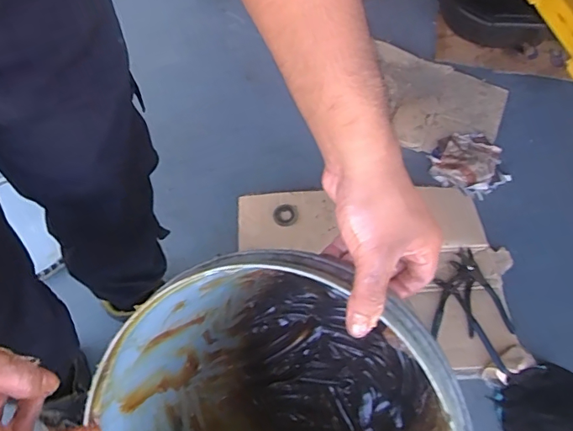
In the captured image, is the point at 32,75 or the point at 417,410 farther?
the point at 417,410

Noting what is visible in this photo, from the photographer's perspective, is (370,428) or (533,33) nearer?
(370,428)

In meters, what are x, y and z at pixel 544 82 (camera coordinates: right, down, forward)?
(0.704, -0.363, 1.285)

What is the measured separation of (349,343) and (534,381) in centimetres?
52.3

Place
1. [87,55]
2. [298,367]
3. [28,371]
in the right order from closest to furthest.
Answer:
[28,371] < [87,55] < [298,367]

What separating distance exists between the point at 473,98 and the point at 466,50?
0.615 ft

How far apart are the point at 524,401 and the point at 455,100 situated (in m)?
0.81

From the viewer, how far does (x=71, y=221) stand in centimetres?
65.5

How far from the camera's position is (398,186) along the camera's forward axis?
320 millimetres

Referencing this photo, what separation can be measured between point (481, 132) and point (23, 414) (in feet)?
3.98

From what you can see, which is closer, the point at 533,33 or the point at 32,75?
the point at 32,75

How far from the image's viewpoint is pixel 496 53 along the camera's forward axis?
4.603 feet

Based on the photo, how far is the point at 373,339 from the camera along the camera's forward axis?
67.2cm

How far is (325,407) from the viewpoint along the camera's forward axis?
68.9cm

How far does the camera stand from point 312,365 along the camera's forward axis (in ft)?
2.31

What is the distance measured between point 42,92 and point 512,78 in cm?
129.6

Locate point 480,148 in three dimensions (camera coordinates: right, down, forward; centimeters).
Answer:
(50.1, -17.3, 121.9)

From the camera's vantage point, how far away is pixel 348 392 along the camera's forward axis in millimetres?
679

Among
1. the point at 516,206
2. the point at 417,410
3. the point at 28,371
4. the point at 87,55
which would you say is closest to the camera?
the point at 28,371

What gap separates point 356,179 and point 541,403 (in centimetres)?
85.8

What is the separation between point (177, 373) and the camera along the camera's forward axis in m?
0.53

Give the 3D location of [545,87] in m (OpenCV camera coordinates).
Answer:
(0.706, -0.349, 1.285)

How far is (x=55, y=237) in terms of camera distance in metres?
0.69
